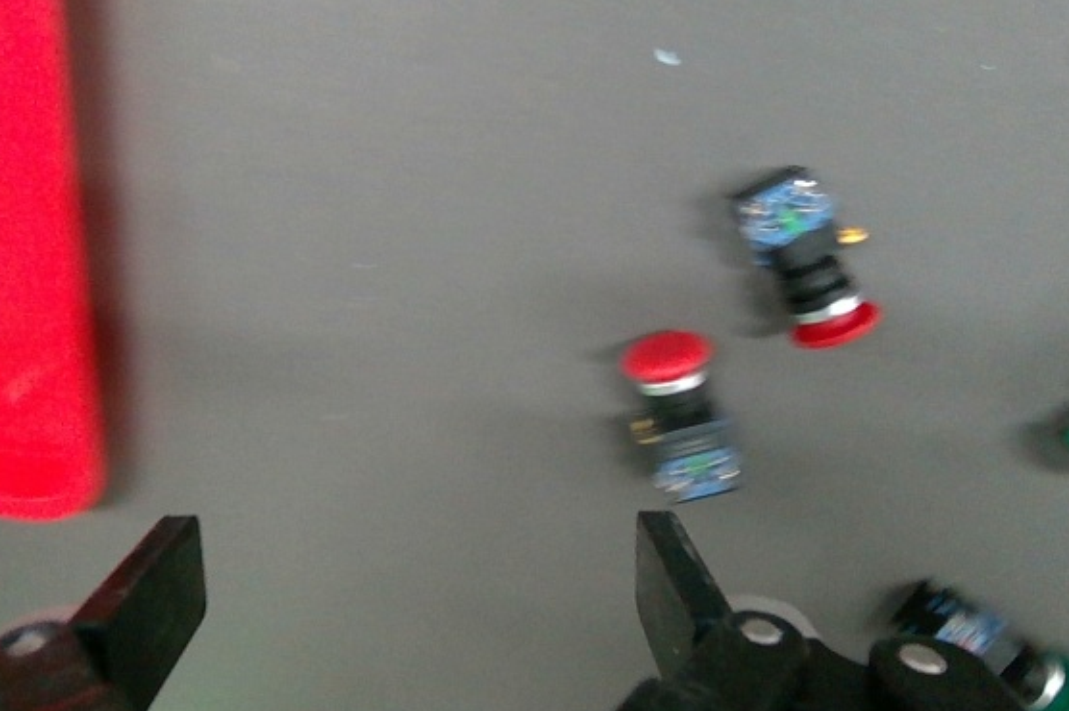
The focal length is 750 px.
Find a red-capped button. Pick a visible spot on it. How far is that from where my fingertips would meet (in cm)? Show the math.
Where the fingertips would meet: pixel (422, 562), depth ≈ 16.4 cm
Red-capped button: pixel (662, 358), depth ≈ 35.1 cm
Ahead = object depth − fingertip depth = 35.1 − 16.4 = 18.7 cm
Right of the fingertips ≈ 10.1 cm
Down from the fingertips ≈ -2.6 cm
Straight-line distance = √(ahead² + right² + down²) = √(18.7² + 10.1² + (-2.6)²) = 21.4 cm
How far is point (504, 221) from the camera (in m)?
0.362
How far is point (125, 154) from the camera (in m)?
0.375
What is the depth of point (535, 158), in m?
0.353
